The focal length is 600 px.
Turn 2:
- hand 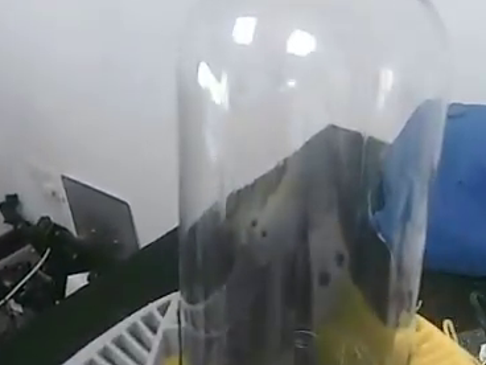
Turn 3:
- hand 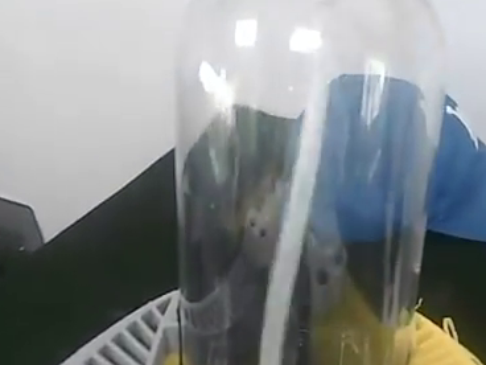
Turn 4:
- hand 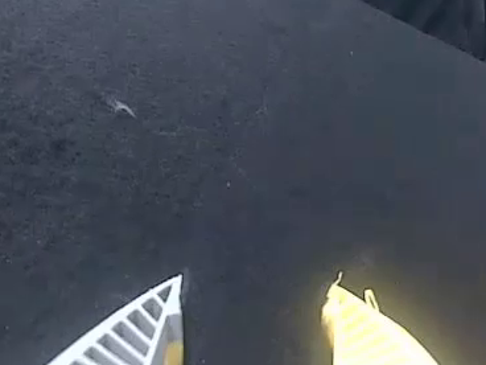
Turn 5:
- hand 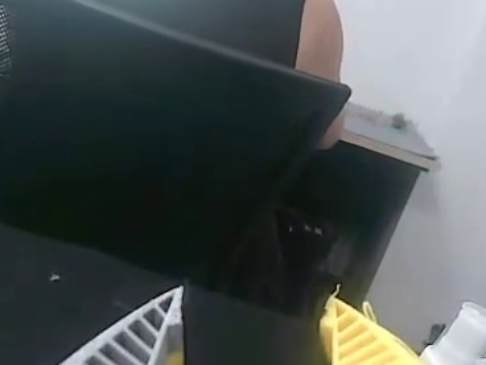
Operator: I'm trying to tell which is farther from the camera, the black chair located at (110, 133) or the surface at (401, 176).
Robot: surface at (401, 176)
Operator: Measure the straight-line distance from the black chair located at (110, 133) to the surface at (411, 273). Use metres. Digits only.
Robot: 1.16
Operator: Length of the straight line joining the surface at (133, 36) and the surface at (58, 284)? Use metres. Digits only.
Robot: 0.27
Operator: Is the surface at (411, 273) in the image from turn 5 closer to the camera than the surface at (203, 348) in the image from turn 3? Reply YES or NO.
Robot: NO.
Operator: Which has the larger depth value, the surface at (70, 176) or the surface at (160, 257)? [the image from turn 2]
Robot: surface at (70, 176)
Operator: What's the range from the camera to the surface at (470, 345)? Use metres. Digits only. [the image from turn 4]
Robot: 0.25
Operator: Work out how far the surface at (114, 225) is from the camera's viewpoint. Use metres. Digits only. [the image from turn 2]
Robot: 1.32
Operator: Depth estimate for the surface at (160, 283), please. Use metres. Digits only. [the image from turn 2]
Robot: 0.56
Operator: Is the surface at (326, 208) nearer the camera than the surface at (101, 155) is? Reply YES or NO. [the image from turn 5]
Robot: NO.
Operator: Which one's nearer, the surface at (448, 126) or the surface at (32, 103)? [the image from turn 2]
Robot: surface at (448, 126)
